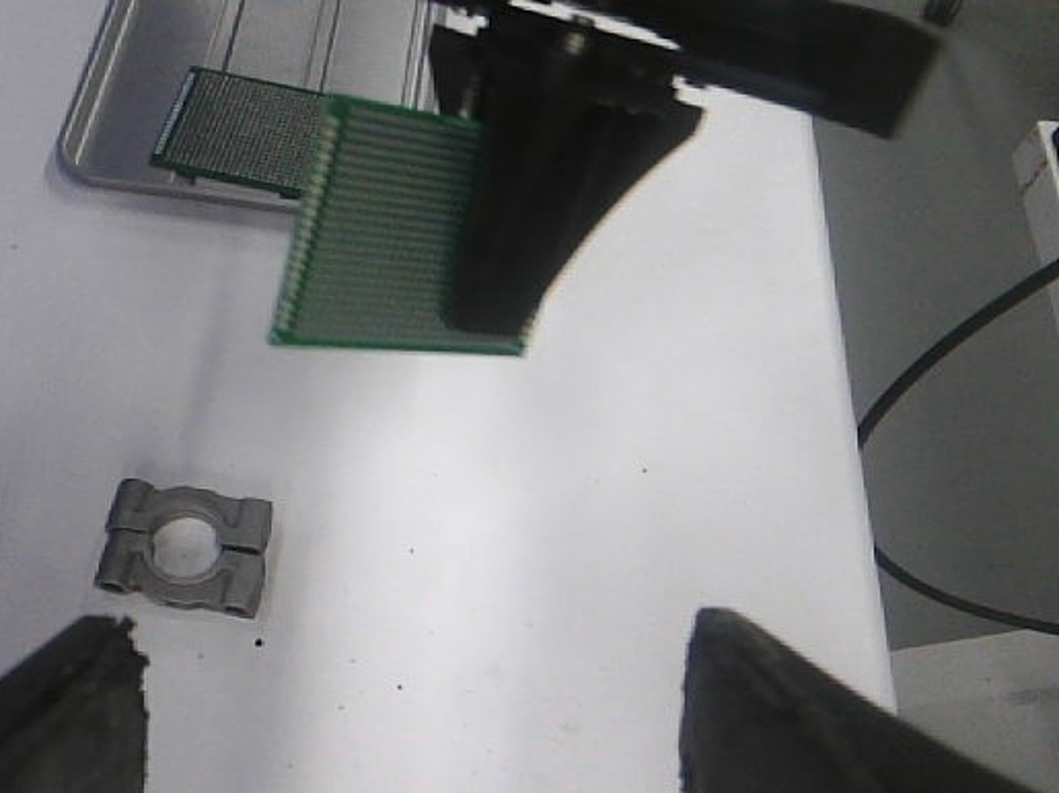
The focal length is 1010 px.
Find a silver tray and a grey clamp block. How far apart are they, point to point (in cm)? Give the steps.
Silver tray: pixel (334, 46), depth ≈ 46.9 cm
Grey clamp block: pixel (142, 508), depth ≈ 34.0 cm
Gap in the image plane ≈ 21.4 cm
Depth gap = 46.9 − 34.0 = 12.9 cm
Distance = √(gap in the image plane² + depth gap²) = √(21.4² + 12.9²) = 25.0 cm
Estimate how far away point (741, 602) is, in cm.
35.2
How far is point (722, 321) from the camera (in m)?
0.409
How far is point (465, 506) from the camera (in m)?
0.362
